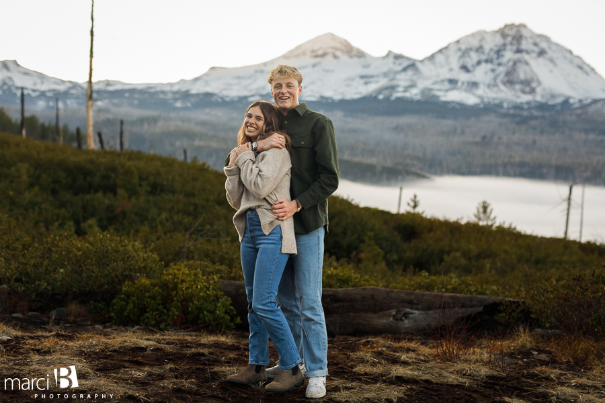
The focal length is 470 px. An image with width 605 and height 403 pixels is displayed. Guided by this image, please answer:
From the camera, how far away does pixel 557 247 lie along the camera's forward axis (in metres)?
19.5

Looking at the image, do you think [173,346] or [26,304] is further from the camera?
[26,304]

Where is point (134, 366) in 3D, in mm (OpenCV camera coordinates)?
(-1595, 1569, 4516)

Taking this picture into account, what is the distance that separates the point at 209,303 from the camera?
21.9 ft

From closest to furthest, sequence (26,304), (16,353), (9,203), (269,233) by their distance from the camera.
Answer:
1. (269,233)
2. (16,353)
3. (26,304)
4. (9,203)

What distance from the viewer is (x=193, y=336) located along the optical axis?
612 centimetres

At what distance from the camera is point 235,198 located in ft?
13.3

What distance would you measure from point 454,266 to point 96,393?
13.1 metres

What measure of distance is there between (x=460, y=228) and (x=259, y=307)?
1850 cm

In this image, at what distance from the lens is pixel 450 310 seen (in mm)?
6828

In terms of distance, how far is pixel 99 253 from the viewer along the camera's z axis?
742cm

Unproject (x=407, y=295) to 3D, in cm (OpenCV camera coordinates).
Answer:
(154, 139, 698)

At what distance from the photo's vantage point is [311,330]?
13.1 ft

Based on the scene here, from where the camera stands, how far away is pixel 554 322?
651cm

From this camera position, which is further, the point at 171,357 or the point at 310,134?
the point at 171,357

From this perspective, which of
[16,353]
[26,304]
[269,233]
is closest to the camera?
[269,233]

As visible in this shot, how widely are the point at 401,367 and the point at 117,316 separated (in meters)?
4.03

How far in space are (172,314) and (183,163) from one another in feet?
52.4

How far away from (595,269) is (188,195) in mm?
13032

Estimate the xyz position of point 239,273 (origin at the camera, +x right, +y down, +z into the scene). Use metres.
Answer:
(-1.03, 1.18, 7.81)

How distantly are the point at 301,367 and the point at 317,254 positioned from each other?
1.15 metres

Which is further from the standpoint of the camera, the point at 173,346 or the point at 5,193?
the point at 5,193

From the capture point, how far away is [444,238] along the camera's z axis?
17.8 m
